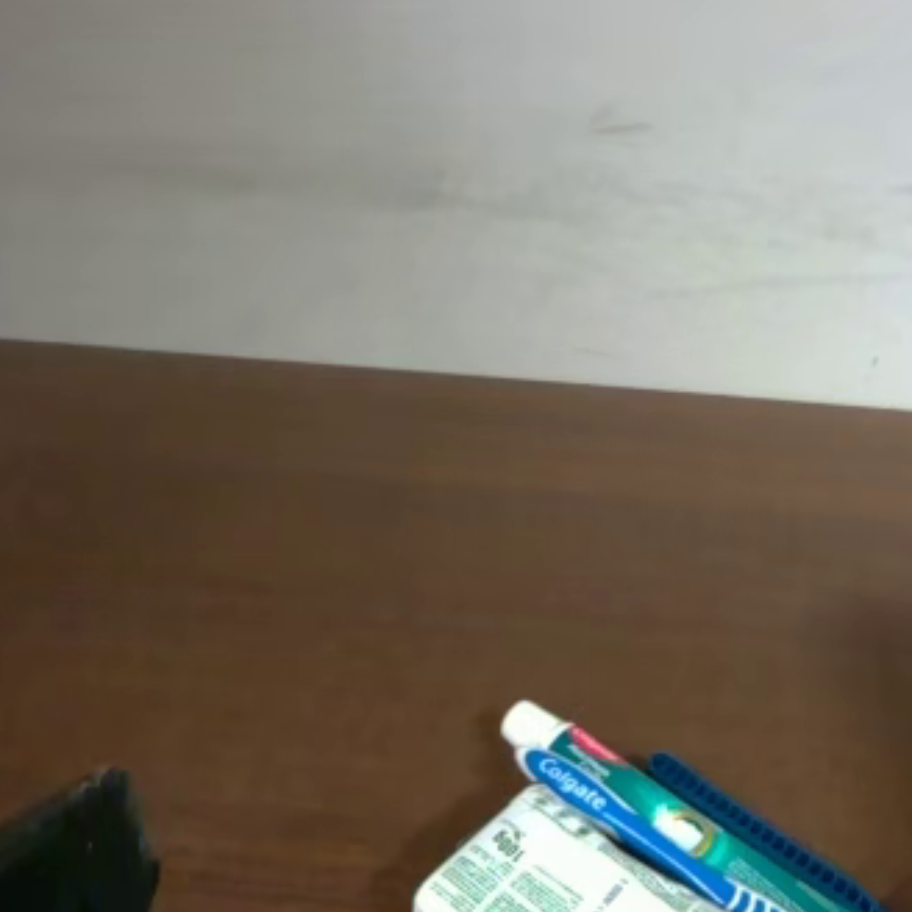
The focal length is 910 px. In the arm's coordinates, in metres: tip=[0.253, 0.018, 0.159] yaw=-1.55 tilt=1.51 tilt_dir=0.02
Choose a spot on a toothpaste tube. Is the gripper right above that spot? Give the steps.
Toothpaste tube: at (660, 816)
Where the gripper would land: below the image
Offset right in the image ≈ 0.031 m
Offset up in the image ≈ 0.132 m
Image right, in the arm's axes = (cos(yaw), sin(yaw)) = (cos(-1.55), sin(-1.55)) = (0.021, -1.000)
Image up, in the arm's axes = (-sin(yaw), cos(yaw)) = (1.000, 0.021)
Move = offset right * image right + offset up * image up = 0.031 * (0.021, -1.000) + 0.132 * (1.000, 0.021) = (0.133, -0.028) m
Goal = tip + move = (0.253, 0.018) + (0.133, -0.028) = (0.386, -0.010) m
Length of the move = sqrt(0.133^2 + (-0.028)^2) = 0.136 m
Lined up (within 0.02 m)? 0.136 >= 0.02, so no
